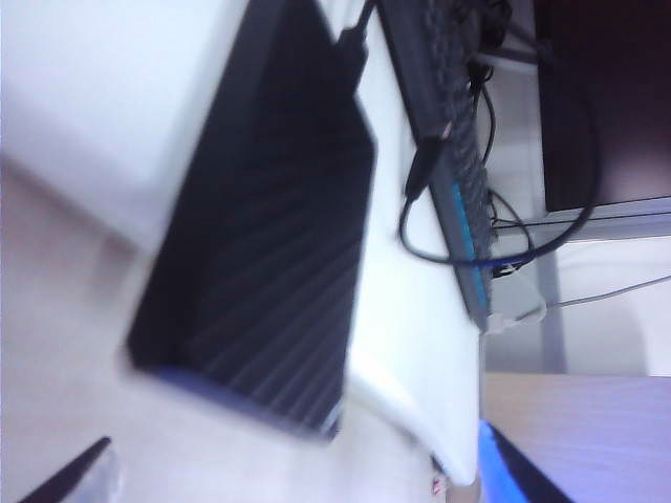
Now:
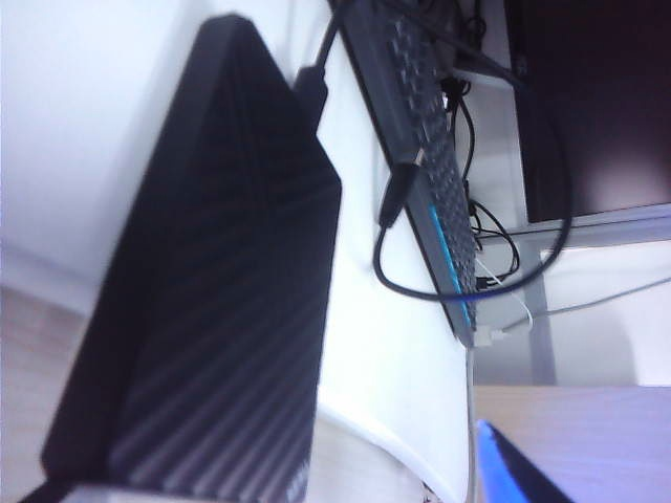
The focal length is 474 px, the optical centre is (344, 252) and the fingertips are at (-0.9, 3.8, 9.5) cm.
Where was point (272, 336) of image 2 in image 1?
[314, 275]
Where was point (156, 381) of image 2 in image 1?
[224, 290]
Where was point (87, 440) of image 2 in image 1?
[167, 331]
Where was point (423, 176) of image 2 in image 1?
[448, 152]
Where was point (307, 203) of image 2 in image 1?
[346, 158]
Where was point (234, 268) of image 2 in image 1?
[285, 204]
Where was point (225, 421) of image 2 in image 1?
[277, 341]
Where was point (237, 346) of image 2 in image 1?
[286, 277]
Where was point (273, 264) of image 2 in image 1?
[317, 207]
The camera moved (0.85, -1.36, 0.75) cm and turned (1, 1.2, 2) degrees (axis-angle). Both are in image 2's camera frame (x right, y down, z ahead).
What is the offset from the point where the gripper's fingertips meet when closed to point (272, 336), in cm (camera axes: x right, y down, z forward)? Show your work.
Same point in image 1: (314, 275)
Lens distortion: small
Corrected for the turn = (314, 275) rotated by (-1, -1.2, -2) degrees = (305, 285)
Shift in y = 285 − 336 = -51 px
Pixels from centre = 285 − 252 = 33 px
Depth = (focal length × move down − pixels from centre × move ahead) / shift = (474 × (-1.36) − 33 × 0.75) / (-51) = (-644.64 − 24.75) / (-51) = -669.39 / (-51) = 13.1 cm
Right of the camera = (x − centre x) × depth / focal length = (272 − 344) × 13.1 / 474 = -2.0 cm
Down from the camera = (y − centre y) × depth / focal length = (336 − 252) × 13.1 / 474 = 2.3 cm
From the fingertips = (right, down, depth) − fingertips = (-2.0, 2.3, 13.1) − (-0.9, 3.8, 9.5) = (-1.1, -1.5, 3.6) cm
Between the fingers? no
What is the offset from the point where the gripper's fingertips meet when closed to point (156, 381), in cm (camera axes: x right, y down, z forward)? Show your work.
Same point in image 1: (224, 290)
Lens distortion: small
Corrected for the turn = (224, 290) rotated by (-1, -1.2, -2) degrees = (215, 303)
Shift in y = 303 − 381 = -78 px
Pixels from centre = 303 − 252 = 51 px
Depth = (focal length × move down − pixels from centre × move ahead) / shift = (474 × (-1.36) − 51 × 0.75) / (-78) = (-644.64 − 38.25) / (-78) = -682.89 / (-78) = 8.8 cm
Right of the camera = (x − centre x) × depth / focal length = (156 − 344) × 8.8 / 474 = -3.5 cm
Down from the camera = (y − centre y) × depth / focal length = (381 − 252) × 8.8 / 474 = 2.4 cm
From the fingertips = (right, down, depth) − fingertips = (-3.5, 2.4, 8.8) − (-0.9, 3.8, 9.5) = (-2.6, -1.4, -0.7) cm
Between the fingers? maybe
